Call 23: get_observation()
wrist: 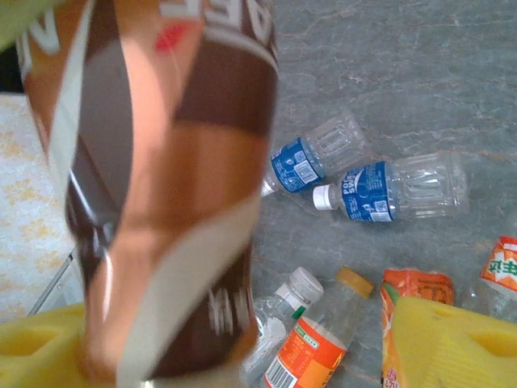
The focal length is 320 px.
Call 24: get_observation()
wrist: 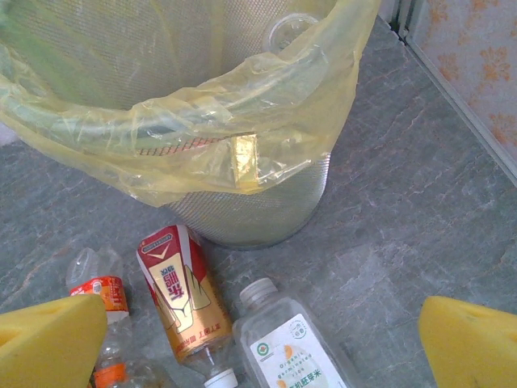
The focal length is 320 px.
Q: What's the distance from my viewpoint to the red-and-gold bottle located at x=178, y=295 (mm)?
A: 327
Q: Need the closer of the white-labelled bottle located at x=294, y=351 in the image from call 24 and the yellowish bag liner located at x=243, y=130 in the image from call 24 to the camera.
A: yellowish bag liner
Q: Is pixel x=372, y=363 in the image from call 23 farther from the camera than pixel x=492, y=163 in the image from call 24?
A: No.
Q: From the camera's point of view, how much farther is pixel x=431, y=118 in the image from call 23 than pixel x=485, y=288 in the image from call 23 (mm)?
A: 121
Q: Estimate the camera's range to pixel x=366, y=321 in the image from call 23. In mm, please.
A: 350
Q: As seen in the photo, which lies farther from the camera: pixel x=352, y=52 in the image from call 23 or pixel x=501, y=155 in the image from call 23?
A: pixel x=352, y=52 in the image from call 23
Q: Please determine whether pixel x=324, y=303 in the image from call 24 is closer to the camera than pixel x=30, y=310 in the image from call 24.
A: No.
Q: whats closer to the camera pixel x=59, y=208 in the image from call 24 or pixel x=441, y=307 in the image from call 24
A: pixel x=441, y=307 in the image from call 24
